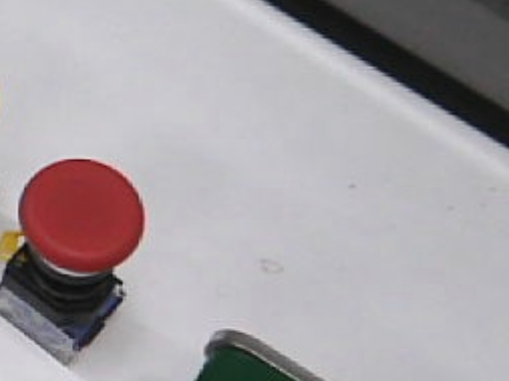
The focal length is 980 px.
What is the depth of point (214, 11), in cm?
43.8
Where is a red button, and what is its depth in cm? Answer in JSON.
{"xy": [79, 208], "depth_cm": 29.9}
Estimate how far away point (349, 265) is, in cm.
39.5
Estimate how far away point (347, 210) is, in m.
0.406
